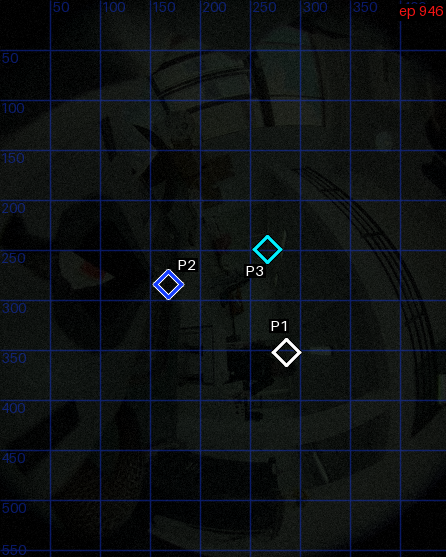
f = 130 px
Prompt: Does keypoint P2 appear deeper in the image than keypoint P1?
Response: No

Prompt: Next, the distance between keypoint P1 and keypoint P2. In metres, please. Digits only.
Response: 6.09

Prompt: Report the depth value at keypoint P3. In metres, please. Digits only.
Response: 5.49

